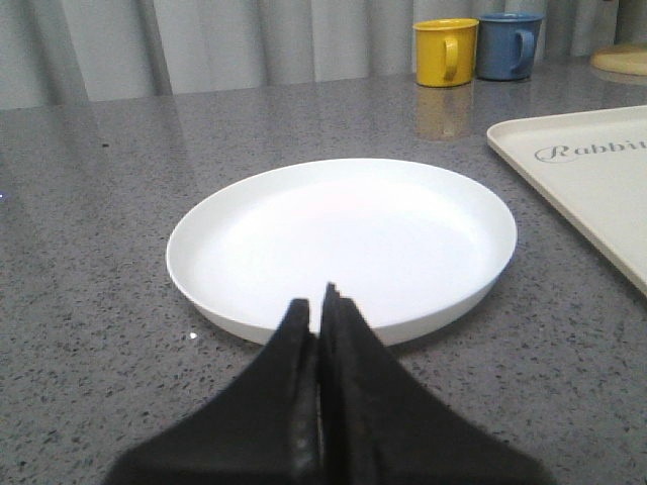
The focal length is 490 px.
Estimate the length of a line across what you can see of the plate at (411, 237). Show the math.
True span ≈ 17.1 cm
Edge pixels: (167, 249), (512, 252)
Span in the image = √((512 − 167)² + (252 − 249)²) = 345 px
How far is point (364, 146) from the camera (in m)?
0.444
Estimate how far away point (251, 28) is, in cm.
65.4
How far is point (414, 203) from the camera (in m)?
0.319
